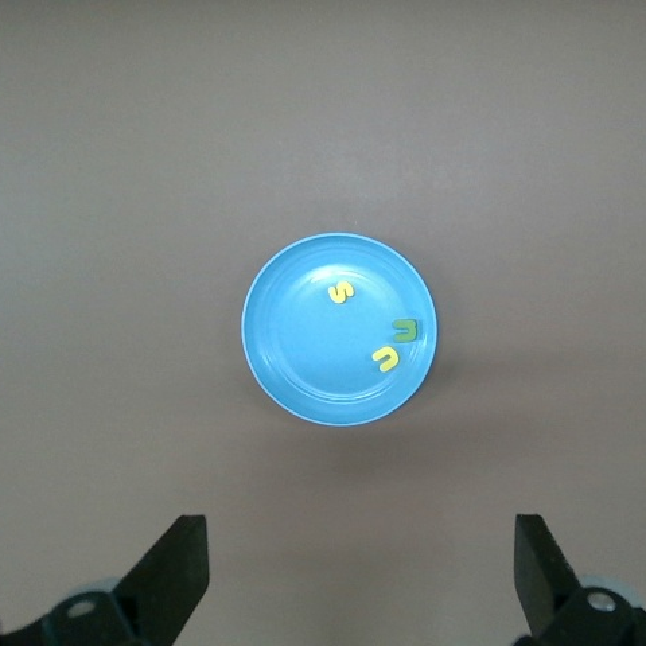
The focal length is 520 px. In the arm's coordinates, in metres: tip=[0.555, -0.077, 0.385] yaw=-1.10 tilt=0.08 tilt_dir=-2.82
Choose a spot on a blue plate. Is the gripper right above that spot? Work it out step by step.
Blue plate: at (339, 315)
Spot straight below the gripper: (390, 328)
Gap right in the image ~ -0.052 m
Gap up in the image ~ 0.015 m
Image right, in the arm's axes = (cos(yaw), sin(yaw)) = (cos(-1.10), sin(-1.10)) = (0.454, -0.891)
Image up, in the arm's axes = (-sin(yaw), cos(yaw)) = (0.891, 0.454)
Move = gap right * image right + gap up * image up = -0.052 * (0.454, -0.891) + 0.015 * (0.891, 0.454) = (-0.010, 0.053) m
Goal = tip + move = (0.555, -0.077) + (-0.010, 0.053) = (0.545, -0.024) m
Distance to move = sqrt((-0.010)**2 + 0.053**2) = 0.054 m
Lined up (within 0.02 m)? 0.054 >= 0.02, so no
